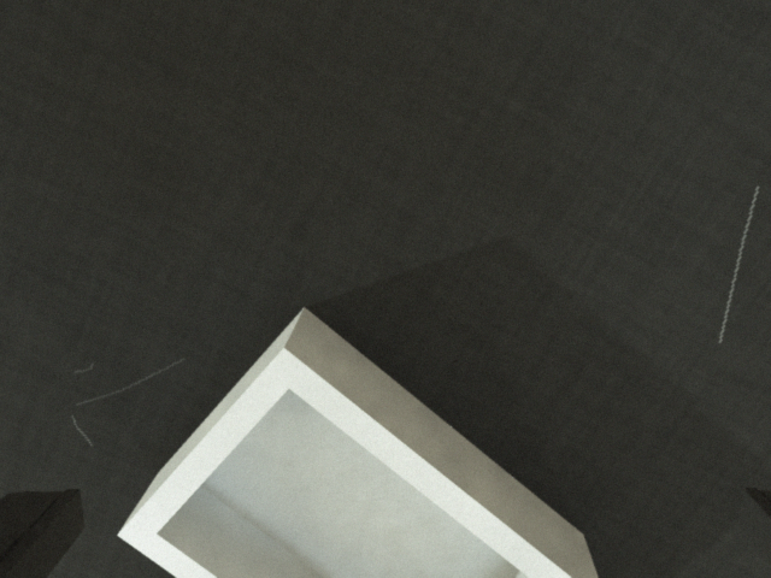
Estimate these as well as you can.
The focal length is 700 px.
I need to know which of the spot at pixel x=45, y=234 and the spot at pixel x=523, y=289 is closer to the gripper fingertips.

spot at pixel x=523, y=289

Specify the displacement of the fingertips to the spot at pixel x=301, y=57, resolved along the gripper's left-right, up-down and forward-back axes. (Unit: centimetres) Digits only. Positive means right and down and forward.

(-2.4, -6.2, 8.6)

Looking at the image, does the tray near x=337, y=489 sit to the right of the end effector? True or false?

False.

